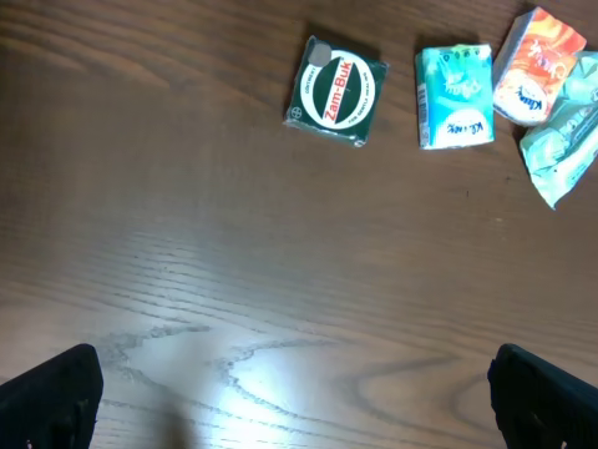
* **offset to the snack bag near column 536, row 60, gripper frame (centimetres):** right 19, up 5, forward 26
